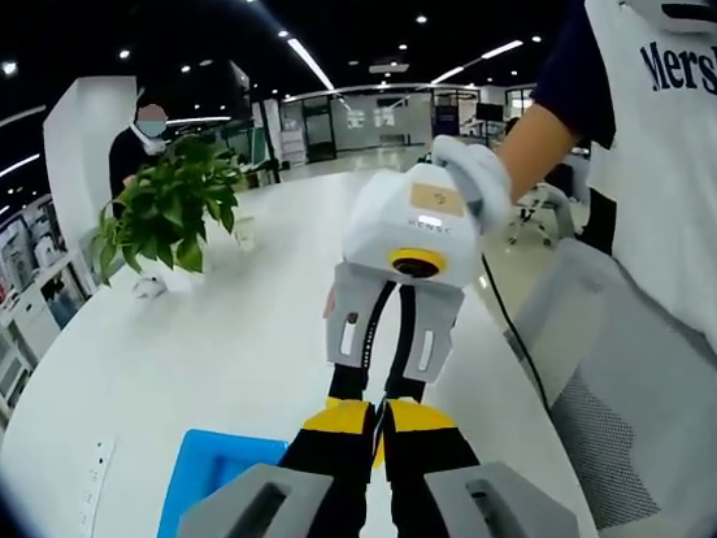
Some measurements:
The potted plant at (165, 213) and pixel (161, 311): distance? Tell me briefly.

~245 millimetres

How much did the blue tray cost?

Can't tell from the photo.

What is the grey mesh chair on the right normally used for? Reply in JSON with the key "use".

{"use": "sitting on"}

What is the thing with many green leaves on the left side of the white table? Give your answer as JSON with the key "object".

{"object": "plant"}

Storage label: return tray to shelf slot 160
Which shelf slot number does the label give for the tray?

The label gives shelf slot 160.

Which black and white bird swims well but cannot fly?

A penguin.

